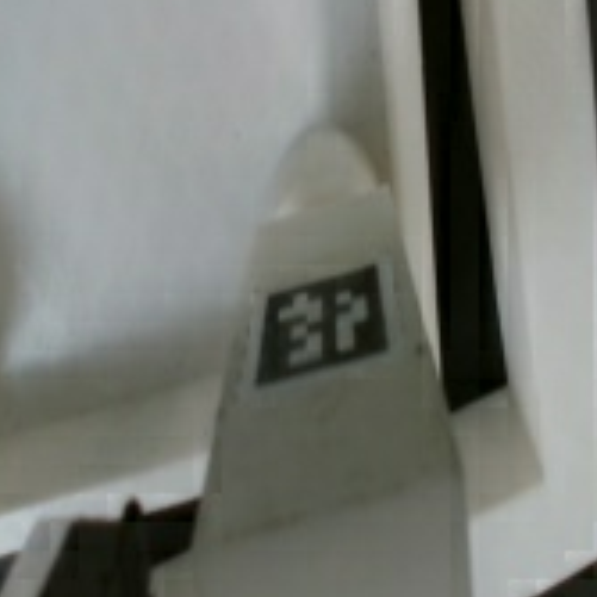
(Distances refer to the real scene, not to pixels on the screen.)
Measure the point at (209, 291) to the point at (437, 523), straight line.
It comes to 10.9 centimeters.
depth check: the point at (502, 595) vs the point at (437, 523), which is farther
It's the point at (502, 595).
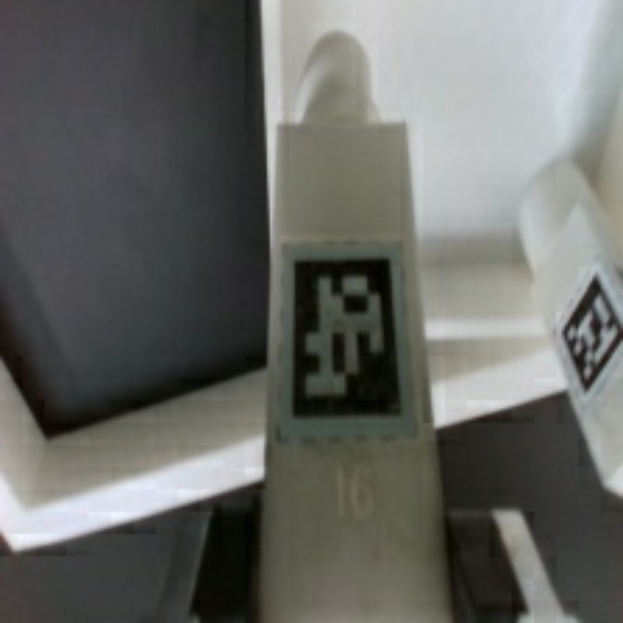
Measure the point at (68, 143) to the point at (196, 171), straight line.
It comes to 5.5 centimeters.
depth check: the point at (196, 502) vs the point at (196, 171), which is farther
It's the point at (196, 502).
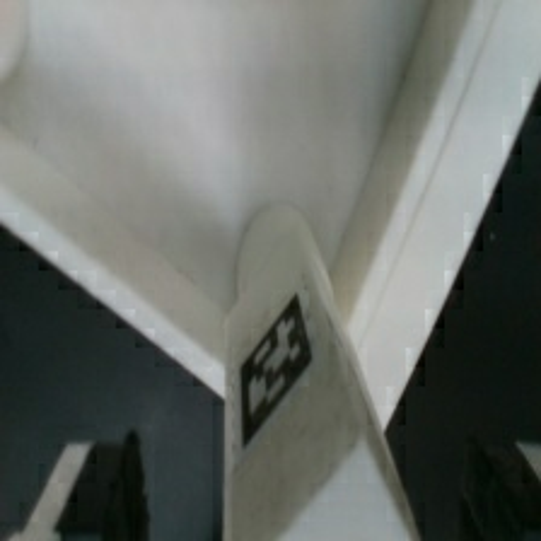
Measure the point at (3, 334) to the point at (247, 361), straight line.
It comes to 10.9 centimeters.
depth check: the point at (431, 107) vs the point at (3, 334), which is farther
It's the point at (3, 334).
